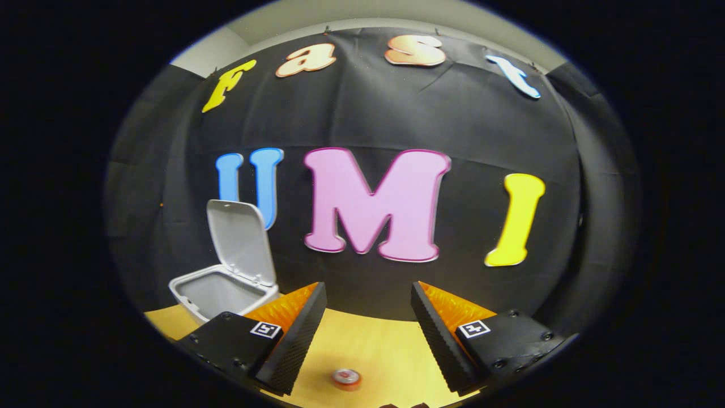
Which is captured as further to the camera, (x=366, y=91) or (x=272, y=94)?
(x=272, y=94)

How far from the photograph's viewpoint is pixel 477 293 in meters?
0.418

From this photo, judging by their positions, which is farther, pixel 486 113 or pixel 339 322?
pixel 339 322

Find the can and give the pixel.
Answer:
(346,378)

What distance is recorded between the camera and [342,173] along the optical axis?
1.330 feet

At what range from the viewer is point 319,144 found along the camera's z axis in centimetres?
40.8

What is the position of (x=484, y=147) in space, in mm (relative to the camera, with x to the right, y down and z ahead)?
(291, -170, 345)

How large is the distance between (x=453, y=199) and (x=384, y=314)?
46.0 centimetres

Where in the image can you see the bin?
(218, 292)

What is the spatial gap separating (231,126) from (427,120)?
62.6 cm

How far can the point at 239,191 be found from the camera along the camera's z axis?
473 mm

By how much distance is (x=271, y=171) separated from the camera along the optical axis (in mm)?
440

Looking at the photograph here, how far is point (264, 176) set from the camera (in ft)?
1.462

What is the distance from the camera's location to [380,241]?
0.427m

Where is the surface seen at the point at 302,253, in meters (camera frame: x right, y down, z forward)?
(-0.179, 0.145, 0.480)

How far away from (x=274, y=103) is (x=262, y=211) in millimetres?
383

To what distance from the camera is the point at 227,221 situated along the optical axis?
285mm

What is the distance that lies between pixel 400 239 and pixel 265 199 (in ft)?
1.270
